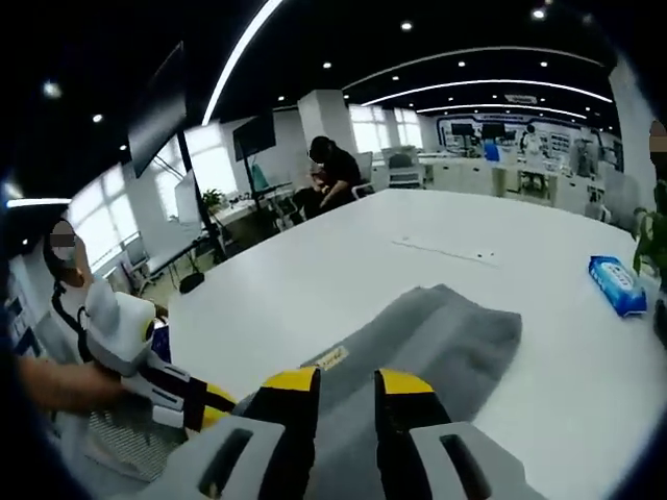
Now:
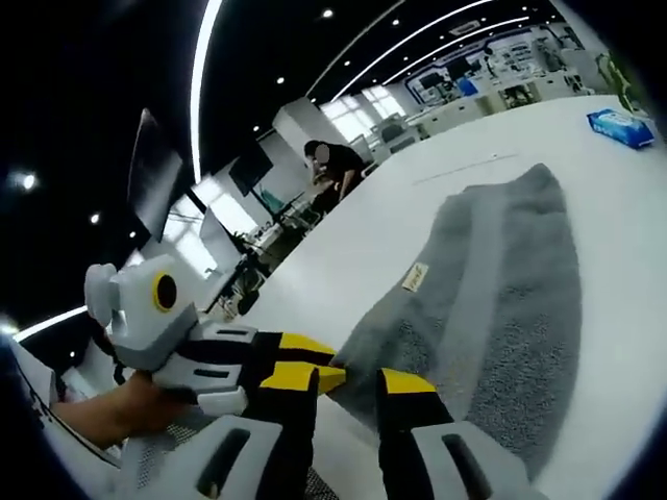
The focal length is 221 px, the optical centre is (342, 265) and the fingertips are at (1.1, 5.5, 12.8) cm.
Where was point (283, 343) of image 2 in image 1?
[209, 389]
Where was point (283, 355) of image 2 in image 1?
[208, 398]
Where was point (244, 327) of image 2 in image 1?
[182, 370]
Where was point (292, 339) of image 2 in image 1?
[213, 388]
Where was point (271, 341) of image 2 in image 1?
[200, 385]
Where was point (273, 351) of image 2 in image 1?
[202, 393]
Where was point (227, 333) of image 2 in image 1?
[171, 370]
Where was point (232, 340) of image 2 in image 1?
[175, 375]
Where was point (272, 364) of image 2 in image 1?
[202, 405]
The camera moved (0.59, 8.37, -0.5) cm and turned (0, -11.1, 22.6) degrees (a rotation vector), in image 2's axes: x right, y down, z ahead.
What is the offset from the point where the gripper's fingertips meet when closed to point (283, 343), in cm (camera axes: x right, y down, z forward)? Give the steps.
Same point in image 1: (209, 389)
Lens distortion: too large to triangulate
Depth by eye ≈ 14.8 cm
Right of the camera ≈ -4.2 cm
Down from the camera ≈ 5.6 cm
Offset = (right, down, depth) - fingertips = (-4.2, 5.6, 14.8) - (1.1, 5.5, 12.8) = (-5.3, 0.1, 2.0) cm
Is that point where the fingertips would close? no
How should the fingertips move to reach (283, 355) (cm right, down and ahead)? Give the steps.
Same point in image 1: (208, 398)
Lens distortion: too large to triangulate
Depth by eye ≈ 14.0 cm
Right of the camera ≈ -4.0 cm
Down from the camera ≈ 6.2 cm
Offset = (right, down, depth) - fingertips = (-4.0, 6.2, 14.0) - (1.1, 5.5, 12.8) = (-5.1, 0.7, 1.2) cm
Is that point where the fingertips would close? no
